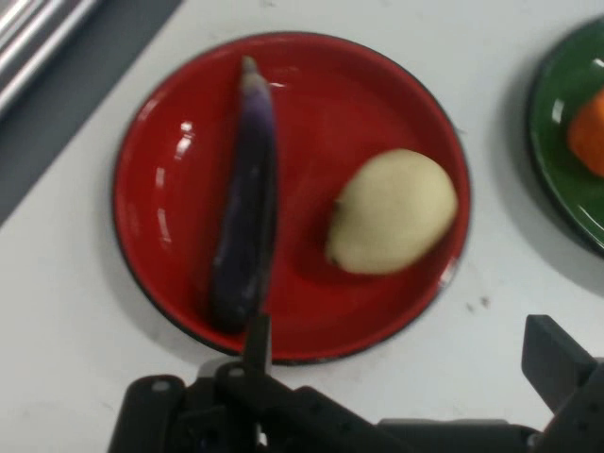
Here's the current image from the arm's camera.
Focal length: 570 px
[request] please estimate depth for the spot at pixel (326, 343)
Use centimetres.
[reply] I'd say 35.5 centimetres.
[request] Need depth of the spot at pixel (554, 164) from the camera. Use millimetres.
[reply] Roughly 414 millimetres.
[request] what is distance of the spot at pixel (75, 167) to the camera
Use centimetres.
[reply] I'd estimate 42.4 centimetres.
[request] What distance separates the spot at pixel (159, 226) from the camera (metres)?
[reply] Maybe 0.402 metres.
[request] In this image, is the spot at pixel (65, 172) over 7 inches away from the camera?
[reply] yep
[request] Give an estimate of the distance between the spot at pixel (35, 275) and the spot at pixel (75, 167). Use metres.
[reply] Roughly 0.083 metres in a straight line.
